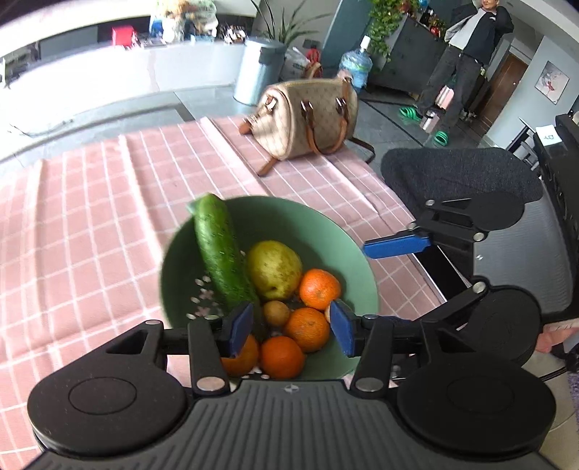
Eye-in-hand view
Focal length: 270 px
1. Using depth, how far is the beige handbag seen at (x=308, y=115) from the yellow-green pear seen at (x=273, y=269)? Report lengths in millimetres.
285
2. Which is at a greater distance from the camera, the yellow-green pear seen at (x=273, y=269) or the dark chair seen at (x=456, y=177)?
dark chair
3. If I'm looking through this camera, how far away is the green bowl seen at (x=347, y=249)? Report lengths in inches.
10.9
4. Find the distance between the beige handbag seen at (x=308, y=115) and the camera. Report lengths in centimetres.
41.0
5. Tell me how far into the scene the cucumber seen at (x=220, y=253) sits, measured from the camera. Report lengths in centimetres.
22.1
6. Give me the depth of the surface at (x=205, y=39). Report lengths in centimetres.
124.6
